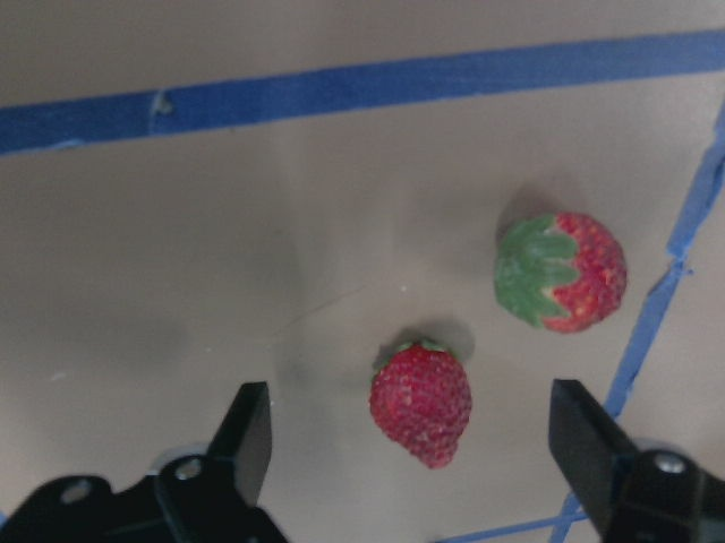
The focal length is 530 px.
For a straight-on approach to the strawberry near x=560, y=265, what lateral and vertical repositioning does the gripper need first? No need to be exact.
right by 3cm and up by 5cm
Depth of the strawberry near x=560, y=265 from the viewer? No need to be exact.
approx. 13cm
